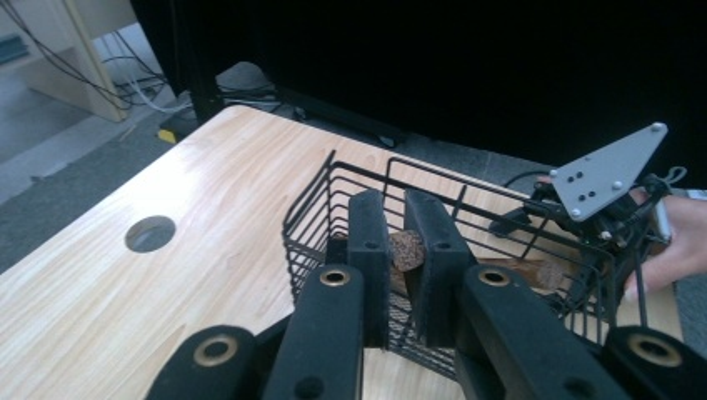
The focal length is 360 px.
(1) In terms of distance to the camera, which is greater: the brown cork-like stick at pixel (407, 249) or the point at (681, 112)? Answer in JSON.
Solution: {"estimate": "point at (681, 112)"}
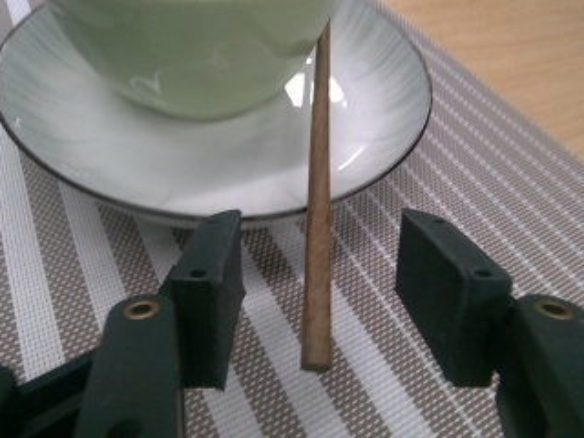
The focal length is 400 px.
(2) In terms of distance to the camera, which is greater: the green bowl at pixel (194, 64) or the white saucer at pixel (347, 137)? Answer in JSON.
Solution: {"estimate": "white saucer"}
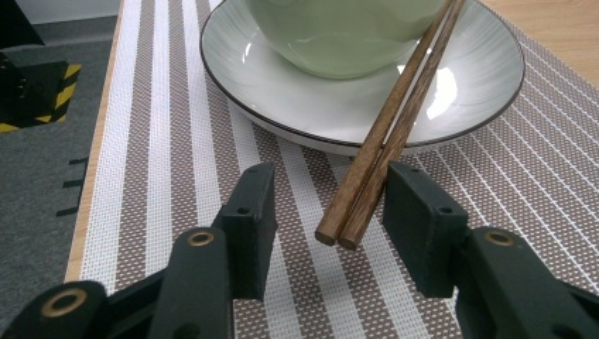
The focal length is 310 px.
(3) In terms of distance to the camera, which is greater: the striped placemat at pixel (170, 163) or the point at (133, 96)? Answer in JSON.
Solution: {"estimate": "point at (133, 96)"}
